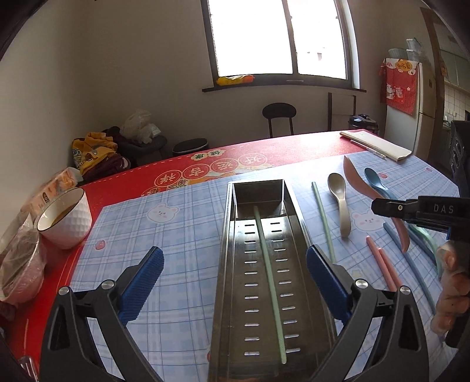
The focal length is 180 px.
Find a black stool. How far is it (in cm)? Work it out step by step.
Position in the image: (190, 146)
Edges: (172, 150), (207, 142)
Size in the image = √((207 − 172)² + (150 − 142)²) = 36 px
Actual size ≈ 22.3 cm
Distance = focal length × actual size ÷ size in the image = 180 × 22.3 ÷ 36 = 111.5 cm
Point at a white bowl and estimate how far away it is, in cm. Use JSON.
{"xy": [80, 220], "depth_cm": 25.4}
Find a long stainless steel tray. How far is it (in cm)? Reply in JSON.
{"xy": [245, 350], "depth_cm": 12.0}
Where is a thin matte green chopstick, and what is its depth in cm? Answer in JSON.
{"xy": [271, 284], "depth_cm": 17.7}
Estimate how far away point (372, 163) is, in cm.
37.3
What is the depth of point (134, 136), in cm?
89.3
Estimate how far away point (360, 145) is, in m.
0.469
